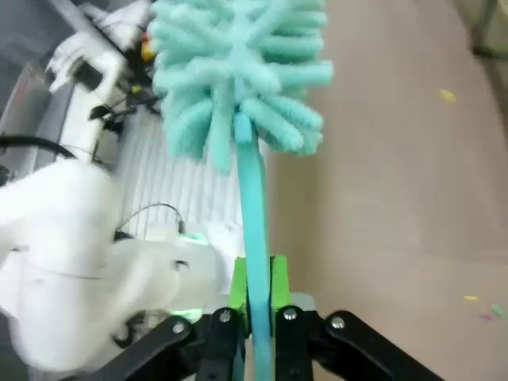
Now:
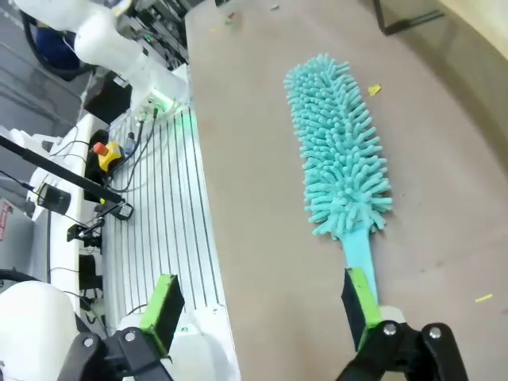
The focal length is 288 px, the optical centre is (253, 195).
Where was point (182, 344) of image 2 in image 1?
[194, 253]
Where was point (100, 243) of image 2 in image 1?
[120, 130]
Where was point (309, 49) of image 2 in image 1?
[400, 31]
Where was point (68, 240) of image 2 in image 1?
[89, 119]
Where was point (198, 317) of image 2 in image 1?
[209, 229]
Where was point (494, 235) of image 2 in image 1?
[494, 256]
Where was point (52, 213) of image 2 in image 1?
[76, 88]
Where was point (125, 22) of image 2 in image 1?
out of view
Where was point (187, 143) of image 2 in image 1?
hidden
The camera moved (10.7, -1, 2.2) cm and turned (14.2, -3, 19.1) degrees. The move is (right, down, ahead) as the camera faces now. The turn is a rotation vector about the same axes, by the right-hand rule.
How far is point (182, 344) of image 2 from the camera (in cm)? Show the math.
Match in image 1: (194, 253)
Lens distortion: too large to triangulate
Depth by eye ≈ 45.8 cm
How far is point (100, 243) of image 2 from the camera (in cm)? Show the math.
Match in image 1: (120, 130)
Lens distortion: too large to triangulate
Depth by eye ≈ 81.2 cm
